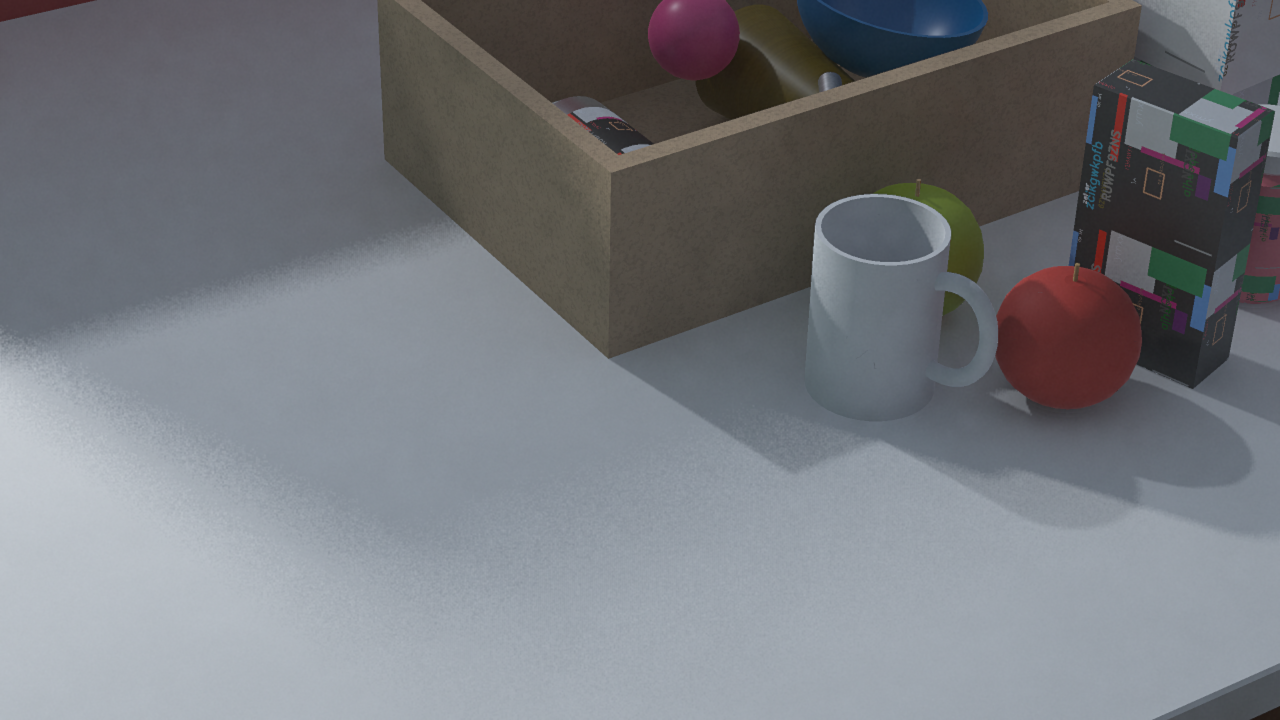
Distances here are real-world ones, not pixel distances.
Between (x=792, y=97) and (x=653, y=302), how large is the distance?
0.204 m

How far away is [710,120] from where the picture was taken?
1594 millimetres

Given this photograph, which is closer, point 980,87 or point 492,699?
point 492,699

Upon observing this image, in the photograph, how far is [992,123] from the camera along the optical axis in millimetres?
1458

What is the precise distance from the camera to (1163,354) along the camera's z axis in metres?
1.363

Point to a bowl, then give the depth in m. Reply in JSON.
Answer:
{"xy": [887, 45], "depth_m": 1.483}

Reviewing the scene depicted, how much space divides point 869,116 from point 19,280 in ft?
1.638

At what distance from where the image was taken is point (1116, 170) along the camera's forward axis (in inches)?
52.35

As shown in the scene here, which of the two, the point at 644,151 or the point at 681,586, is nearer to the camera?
the point at 681,586

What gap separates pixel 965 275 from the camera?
1374 millimetres

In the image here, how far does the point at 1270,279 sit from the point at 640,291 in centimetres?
36.7

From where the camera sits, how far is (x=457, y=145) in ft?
4.774

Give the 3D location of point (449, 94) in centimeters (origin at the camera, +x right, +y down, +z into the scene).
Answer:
(-11.2, -15.5, 144.3)

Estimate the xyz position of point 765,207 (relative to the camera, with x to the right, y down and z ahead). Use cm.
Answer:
(7.1, -8.6, 138.5)

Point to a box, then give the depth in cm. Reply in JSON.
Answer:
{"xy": [1172, 209], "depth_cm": 131.7}

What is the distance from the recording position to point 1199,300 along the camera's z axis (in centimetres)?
133.1

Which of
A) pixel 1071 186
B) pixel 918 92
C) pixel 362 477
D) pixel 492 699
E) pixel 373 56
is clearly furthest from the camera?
pixel 373 56

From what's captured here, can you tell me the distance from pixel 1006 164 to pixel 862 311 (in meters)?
0.237

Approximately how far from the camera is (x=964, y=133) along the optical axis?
4.753 feet
